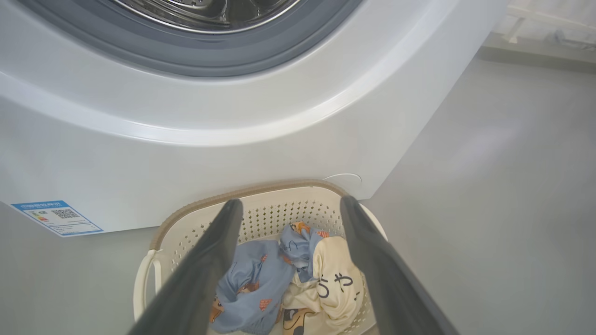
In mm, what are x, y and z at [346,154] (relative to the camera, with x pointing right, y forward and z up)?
(73, 355, 39)

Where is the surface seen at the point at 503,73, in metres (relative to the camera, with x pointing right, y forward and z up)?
(1.064, 1.144, 0.556)

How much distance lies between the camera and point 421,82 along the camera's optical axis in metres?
0.272

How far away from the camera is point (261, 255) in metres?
0.350

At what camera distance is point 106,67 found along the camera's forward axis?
0.200 m

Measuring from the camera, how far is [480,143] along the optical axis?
743 millimetres

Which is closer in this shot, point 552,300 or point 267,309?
point 267,309

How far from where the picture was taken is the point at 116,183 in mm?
293

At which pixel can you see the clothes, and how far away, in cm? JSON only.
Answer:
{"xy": [260, 279], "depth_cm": 31.6}

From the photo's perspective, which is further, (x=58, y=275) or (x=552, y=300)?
(x=552, y=300)

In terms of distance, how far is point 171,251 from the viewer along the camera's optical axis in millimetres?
305

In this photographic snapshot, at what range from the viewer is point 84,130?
22.3cm

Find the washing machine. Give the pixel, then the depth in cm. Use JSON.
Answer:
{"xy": [186, 140], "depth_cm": 26.9}

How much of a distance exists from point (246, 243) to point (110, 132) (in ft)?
0.818

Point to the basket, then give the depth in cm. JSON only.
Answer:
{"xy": [260, 190], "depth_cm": 35.3}

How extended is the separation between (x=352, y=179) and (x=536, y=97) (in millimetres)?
1264

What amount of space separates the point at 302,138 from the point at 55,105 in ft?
0.842

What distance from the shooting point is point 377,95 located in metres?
0.273

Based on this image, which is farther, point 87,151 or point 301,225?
point 301,225

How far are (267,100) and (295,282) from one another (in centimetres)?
26.8
